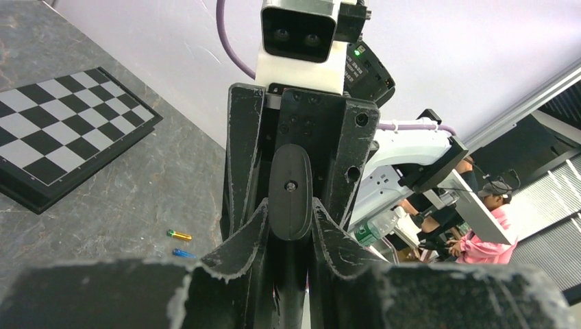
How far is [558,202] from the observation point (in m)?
3.820

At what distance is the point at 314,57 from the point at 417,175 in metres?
0.367

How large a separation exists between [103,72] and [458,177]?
1055 mm

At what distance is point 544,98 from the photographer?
2.449 ft

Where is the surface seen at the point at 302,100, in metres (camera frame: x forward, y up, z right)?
(0.187, 0.041, 0.005)

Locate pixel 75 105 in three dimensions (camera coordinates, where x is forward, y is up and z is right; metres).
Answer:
(0.494, 0.100, -0.371)

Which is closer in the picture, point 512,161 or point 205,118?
point 205,118

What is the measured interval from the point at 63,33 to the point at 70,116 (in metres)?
0.311

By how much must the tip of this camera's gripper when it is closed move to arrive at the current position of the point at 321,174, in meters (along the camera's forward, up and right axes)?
(0.050, 0.013, 0.020)

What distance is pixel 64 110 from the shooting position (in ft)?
1.553

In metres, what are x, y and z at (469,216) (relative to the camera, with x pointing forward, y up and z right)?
(1.056, -0.185, 0.626)

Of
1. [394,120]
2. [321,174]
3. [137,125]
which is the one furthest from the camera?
[137,125]

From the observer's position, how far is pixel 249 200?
0.175 meters

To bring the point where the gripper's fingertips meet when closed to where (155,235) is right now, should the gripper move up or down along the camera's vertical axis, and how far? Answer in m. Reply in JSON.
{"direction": "down", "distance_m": 0.099}

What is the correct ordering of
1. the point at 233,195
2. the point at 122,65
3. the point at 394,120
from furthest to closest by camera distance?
the point at 122,65 → the point at 394,120 → the point at 233,195

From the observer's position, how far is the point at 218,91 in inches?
31.22

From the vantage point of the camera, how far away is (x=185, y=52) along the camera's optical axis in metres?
0.750

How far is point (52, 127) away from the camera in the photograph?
437 millimetres

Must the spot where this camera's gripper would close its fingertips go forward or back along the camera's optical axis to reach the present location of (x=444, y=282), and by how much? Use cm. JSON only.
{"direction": "back", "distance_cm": 11.3}

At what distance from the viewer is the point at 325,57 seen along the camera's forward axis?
191mm

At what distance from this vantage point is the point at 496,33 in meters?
0.698

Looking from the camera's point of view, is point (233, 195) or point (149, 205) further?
point (149, 205)

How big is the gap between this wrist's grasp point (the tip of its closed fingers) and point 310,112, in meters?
0.067

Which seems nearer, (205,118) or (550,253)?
(205,118)

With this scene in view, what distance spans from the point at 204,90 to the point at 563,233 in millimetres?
4557

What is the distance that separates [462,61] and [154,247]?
79.8 centimetres

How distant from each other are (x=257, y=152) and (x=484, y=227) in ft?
3.593
